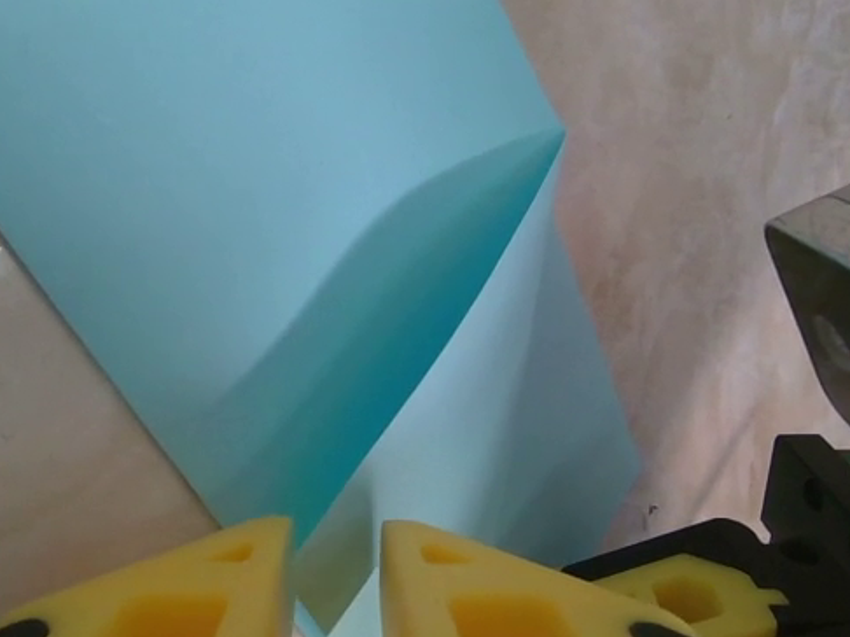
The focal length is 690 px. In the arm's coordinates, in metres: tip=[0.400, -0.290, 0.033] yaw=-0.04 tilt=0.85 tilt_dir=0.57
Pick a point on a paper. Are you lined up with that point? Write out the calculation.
Paper: at (245, 111)
Going straight down, the gripper lands at: (274, 524)
Error right in the image ~ -0.005 m
Error up in the image ~ 0.061 m
Image right, in the arm's axes = (cos(yaw), sin(yaw)) = (cos(-0.04), sin(-0.04)) = (0.999, -0.040)
Image up, in the arm's axes = (-sin(yaw), cos(yaw)) = (0.040, 0.999)
Move = error right * image right + error up * image up = -0.005 * (0.999, -0.040) + 0.061 * (0.040, 0.999) = (-0.003, 0.061) m
New position = tip + move = (0.400, -0.290) + (-0.003, 0.061) = (0.397, -0.229) m
Distance to move = sqrt((-0.003)**2 + 0.061**2) = 0.061 m
Lined up (within 0.02 m)? 0.061 >= 0.02, so no
